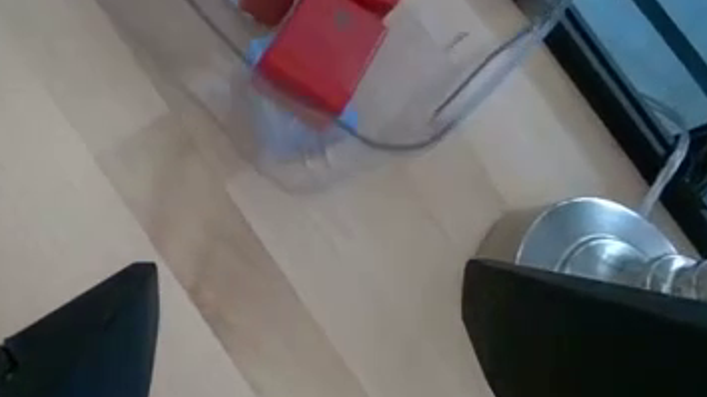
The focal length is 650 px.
Which sideways direction is toward the red plug-shaped block at (322,52) for the gripper, left or right?
right
With a forward move of 10 cm, do the fingertips end up beyond where they'd be level with the red plug-shaped block at (322,52)?
No.
